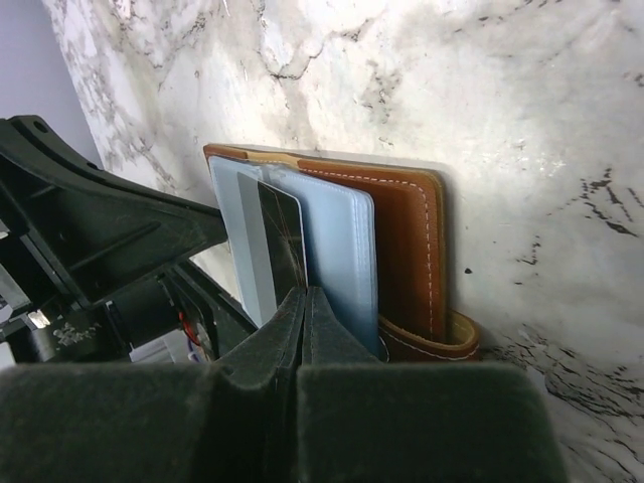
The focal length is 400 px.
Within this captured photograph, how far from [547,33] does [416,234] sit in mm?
53

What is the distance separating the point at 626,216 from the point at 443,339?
0.186 ft

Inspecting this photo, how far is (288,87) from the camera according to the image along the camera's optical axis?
0.457ft

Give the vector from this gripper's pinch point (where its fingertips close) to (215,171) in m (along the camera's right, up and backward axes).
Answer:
(-0.047, 0.055, -0.044)

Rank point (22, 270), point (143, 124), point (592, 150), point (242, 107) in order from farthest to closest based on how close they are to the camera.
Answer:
point (143, 124) > point (22, 270) > point (242, 107) > point (592, 150)

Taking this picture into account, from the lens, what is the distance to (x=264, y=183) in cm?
15.1

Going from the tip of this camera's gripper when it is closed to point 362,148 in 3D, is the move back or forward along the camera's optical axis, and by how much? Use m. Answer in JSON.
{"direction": "back", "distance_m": 0.029}

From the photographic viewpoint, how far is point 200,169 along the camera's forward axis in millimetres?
242

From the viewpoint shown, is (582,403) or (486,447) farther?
(582,403)

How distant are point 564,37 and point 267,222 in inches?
4.51

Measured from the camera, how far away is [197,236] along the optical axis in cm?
21.5

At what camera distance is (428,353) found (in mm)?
110

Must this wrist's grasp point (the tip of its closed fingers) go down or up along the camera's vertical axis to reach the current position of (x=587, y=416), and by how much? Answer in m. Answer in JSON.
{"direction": "down", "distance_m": 0.021}

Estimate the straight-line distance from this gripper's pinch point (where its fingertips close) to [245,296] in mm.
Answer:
79

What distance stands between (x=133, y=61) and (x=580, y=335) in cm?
30.3

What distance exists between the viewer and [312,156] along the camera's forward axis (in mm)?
143

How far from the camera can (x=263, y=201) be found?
0.16m

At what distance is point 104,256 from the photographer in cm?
20.6

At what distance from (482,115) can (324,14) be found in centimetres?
5.8

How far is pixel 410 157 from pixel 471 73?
2.7cm

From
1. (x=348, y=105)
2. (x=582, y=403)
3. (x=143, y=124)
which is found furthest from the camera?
(x=143, y=124)

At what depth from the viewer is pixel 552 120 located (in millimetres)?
75

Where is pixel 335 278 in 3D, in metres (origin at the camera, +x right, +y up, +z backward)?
(0.004, -0.011, -0.128)

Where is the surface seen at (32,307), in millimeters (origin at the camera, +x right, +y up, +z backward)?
(-140, -31, -187)

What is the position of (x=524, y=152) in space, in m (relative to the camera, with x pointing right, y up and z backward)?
(0.042, 0.019, -0.082)

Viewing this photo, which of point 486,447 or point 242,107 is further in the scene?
point 242,107

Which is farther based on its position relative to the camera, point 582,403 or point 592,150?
point 582,403
